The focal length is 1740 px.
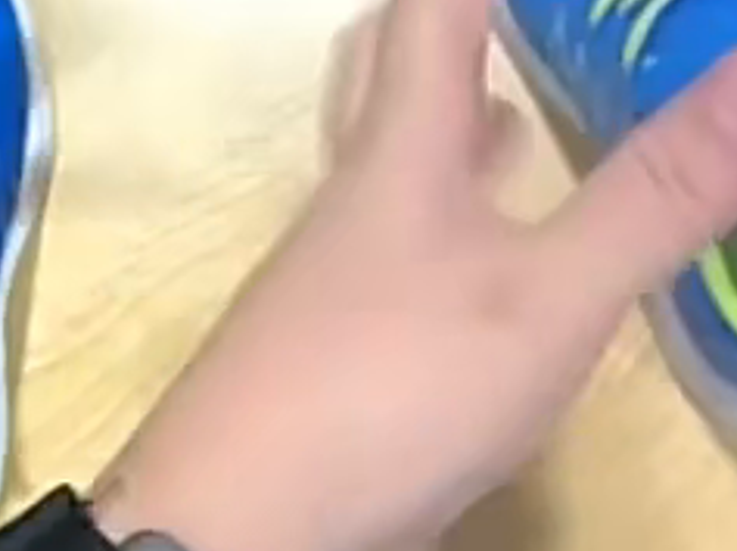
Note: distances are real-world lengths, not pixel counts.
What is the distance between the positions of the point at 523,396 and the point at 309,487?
0.123 ft

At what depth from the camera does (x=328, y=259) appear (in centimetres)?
29.7

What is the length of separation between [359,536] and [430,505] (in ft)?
0.042

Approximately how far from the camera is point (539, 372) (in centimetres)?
28.1

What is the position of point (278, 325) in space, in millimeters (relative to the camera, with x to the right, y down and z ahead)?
(-15, 8, 289)

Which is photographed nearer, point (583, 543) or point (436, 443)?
point (436, 443)

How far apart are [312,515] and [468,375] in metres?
0.033

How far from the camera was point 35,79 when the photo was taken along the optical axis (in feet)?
1.639

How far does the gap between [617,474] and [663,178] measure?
0.221m

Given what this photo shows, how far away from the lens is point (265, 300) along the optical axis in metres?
0.295

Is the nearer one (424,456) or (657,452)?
(424,456)

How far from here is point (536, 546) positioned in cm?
48.3

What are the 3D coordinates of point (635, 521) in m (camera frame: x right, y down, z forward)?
(0.075, 0.069, 0.487)

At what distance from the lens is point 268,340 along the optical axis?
11.34 inches

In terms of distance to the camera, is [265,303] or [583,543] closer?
[265,303]

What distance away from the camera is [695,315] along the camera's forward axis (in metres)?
0.461

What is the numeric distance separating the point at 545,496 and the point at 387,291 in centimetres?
21.2

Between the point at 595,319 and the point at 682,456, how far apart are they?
0.216 metres

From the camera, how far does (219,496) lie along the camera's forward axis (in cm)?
27.9

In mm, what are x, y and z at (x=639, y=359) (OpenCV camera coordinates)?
(77, 24, 493)

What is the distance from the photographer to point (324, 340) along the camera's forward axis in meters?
0.284
